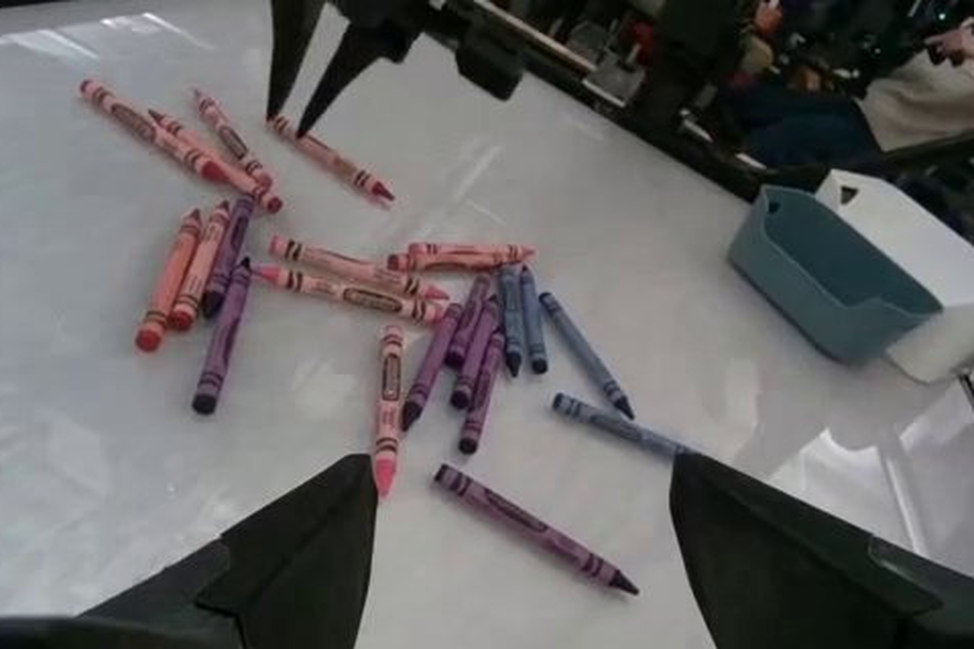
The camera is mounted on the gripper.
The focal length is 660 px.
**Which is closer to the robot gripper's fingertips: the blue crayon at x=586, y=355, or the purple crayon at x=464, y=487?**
the purple crayon

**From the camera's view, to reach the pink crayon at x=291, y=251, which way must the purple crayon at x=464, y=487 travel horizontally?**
left

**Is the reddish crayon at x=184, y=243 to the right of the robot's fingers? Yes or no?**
no

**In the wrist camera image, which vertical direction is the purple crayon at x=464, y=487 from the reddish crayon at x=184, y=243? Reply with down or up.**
down

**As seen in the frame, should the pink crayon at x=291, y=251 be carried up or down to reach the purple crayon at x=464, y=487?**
down

